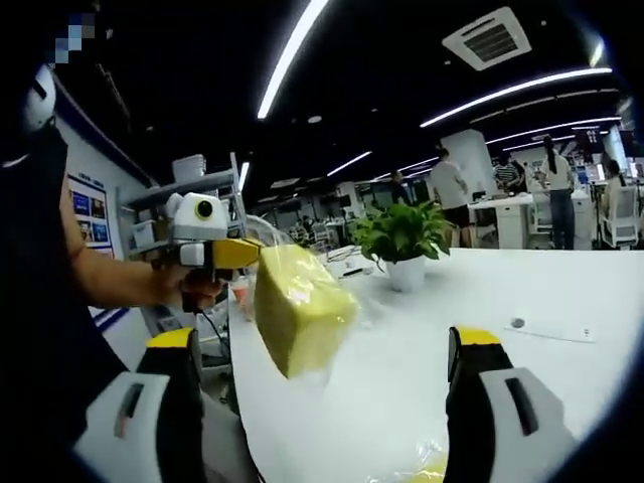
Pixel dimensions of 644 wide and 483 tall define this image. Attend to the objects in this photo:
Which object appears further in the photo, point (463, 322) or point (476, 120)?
point (476, 120)

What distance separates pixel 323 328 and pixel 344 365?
1.294 ft

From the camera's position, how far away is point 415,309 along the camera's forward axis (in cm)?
58.0

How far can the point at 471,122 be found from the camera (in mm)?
3505

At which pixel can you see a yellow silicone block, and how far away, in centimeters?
(302,307), 10.4 centimeters

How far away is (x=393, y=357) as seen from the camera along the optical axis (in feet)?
1.307

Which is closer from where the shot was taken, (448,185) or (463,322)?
(463,322)

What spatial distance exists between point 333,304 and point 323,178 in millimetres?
6068

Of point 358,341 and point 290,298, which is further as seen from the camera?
point 358,341

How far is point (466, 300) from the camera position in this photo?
51.3cm

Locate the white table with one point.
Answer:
[564, 292]

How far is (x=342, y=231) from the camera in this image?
580.6 cm

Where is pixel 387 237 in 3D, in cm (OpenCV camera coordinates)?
(21.3, 0.1, 68.4)

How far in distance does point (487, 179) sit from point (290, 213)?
209.00 inches

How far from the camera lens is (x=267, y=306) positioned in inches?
5.06

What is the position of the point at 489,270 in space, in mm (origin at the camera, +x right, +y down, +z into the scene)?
(642, 126, 630)

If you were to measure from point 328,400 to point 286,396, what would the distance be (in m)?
0.093

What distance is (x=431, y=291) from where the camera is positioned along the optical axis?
0.658 m

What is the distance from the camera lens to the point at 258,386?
38.1cm

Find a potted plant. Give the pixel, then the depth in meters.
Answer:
[403,236], 0.647 meters
